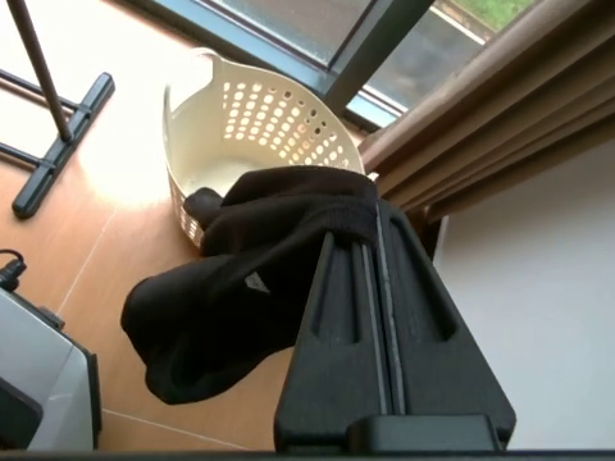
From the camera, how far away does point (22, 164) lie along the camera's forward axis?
3.089 feet

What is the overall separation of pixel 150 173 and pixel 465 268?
0.83m

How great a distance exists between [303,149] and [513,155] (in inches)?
19.63

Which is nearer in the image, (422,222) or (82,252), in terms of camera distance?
(82,252)

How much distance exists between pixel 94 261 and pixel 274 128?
0.52 metres

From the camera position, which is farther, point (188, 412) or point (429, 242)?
point (429, 242)

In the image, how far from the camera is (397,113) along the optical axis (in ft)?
4.14

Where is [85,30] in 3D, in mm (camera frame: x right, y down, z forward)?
(-538, -488, 1039)

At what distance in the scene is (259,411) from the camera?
100.5 centimetres

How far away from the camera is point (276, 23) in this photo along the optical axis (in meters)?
1.16

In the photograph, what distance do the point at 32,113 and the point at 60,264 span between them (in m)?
0.35

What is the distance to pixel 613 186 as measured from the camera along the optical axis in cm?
75.7

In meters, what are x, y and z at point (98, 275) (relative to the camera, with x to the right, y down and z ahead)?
(-0.462, 0.101, 0.953)

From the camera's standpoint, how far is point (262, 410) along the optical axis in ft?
3.31

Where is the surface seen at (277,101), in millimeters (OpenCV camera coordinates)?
(-67, -302, 979)

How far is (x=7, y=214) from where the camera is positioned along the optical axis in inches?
36.04

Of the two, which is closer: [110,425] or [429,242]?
[110,425]

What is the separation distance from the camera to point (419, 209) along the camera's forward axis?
125.4cm

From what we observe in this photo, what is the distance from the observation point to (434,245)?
1.23 metres

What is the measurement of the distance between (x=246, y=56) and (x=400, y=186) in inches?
21.71

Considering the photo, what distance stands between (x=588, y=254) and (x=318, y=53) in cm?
87.0
